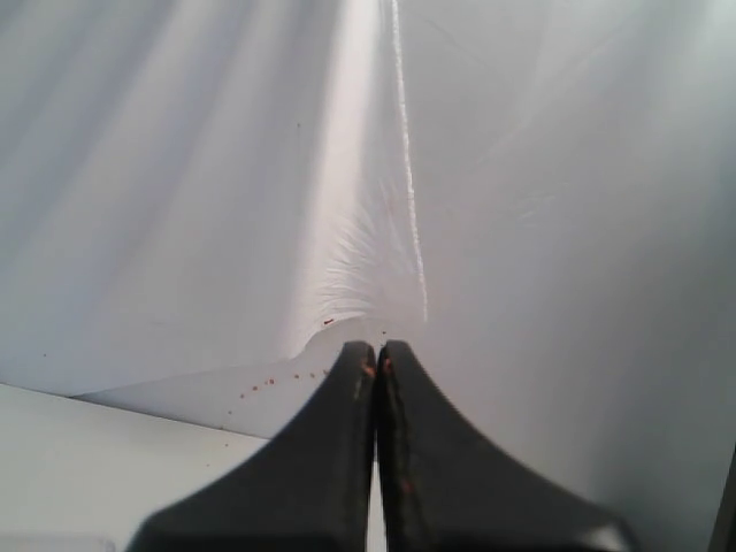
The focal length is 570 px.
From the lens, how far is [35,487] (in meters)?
0.694

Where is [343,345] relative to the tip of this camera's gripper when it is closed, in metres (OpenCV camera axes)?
(-0.036, 0.098, 0.679)

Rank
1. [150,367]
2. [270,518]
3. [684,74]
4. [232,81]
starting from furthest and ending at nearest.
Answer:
1. [150,367]
2. [232,81]
3. [684,74]
4. [270,518]

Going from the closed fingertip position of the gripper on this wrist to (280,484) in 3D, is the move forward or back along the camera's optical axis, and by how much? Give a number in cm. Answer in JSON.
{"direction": "back", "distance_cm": 5.6}

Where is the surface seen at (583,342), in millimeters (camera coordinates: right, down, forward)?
(280, 116, 739)

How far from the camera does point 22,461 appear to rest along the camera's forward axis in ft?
2.410

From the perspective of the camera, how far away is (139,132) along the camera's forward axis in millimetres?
762

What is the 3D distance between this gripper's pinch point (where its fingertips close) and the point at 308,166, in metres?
0.619

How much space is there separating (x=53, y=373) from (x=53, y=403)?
0.152ft

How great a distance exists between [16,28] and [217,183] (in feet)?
1.072

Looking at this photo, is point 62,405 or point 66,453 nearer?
point 66,453

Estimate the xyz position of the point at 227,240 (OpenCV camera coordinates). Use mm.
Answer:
(-193, -16, 779)

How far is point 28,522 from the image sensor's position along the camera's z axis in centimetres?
63.9

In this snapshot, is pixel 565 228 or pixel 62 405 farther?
pixel 62 405

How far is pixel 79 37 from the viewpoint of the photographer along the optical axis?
73.6 centimetres

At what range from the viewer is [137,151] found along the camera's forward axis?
770 millimetres

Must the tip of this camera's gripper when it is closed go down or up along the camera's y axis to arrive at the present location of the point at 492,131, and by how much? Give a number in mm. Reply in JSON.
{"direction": "up", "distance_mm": 180}

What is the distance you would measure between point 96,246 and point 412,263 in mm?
455

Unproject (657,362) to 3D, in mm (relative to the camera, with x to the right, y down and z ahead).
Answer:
(368, 141, 727)

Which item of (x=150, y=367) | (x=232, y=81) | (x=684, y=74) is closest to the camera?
(x=684, y=74)

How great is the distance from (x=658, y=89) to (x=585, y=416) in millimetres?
423

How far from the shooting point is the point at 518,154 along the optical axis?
0.693 m

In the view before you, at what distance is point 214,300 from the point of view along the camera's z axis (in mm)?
808

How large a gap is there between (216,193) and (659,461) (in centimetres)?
68.9

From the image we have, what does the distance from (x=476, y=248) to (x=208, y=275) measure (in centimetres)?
37.2

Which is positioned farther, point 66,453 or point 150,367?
point 150,367

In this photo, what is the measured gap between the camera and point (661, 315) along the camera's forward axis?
71.1 cm
